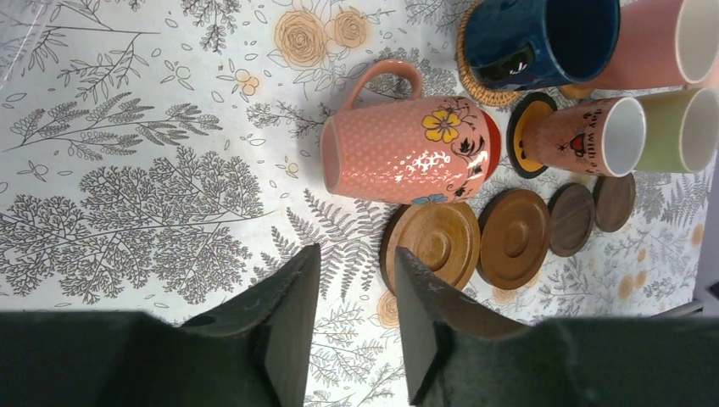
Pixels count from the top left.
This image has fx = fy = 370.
distance camera the point at <211, 92>
A: 0.11 metres
B: 0.24 metres
C: 0.05 metres
B

Distance of the point at <649, 146> relative to the point at <38, 19>?
A: 0.48 metres
B: 0.33 metres
A

Please tell me the depth of the point at <649, 146> as seen from the camera.
A: 0.22 metres
B: 0.13 metres
C: 0.57 metres
D: 0.35 metres
D

